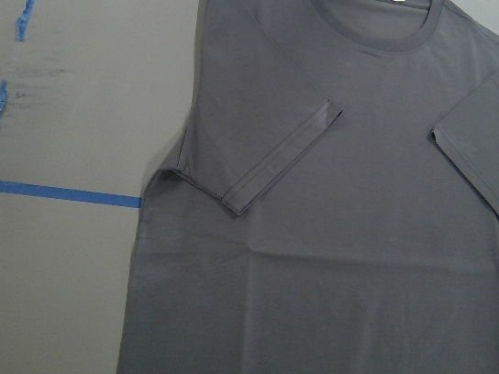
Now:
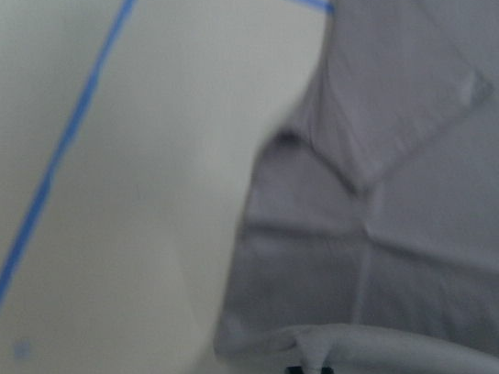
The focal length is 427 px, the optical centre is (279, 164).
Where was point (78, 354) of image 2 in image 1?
out of view
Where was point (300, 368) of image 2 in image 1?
moved
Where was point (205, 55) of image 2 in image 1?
[48, 297]
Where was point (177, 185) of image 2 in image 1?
out of view
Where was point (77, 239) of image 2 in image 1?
out of view
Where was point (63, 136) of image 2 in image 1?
out of view
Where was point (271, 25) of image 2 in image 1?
[116, 243]
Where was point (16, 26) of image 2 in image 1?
out of view
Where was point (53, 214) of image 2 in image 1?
out of view
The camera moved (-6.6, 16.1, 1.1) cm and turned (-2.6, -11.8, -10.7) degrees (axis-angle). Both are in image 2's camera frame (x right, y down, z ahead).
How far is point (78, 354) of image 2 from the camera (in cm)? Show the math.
Same point in image 1: out of view, so can't triangulate
Depth by eye ≈ 31.6 cm
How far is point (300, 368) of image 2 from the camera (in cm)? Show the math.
Same point in image 1: it moved, so can't triangulate
Depth by eye ≈ 13.3 cm
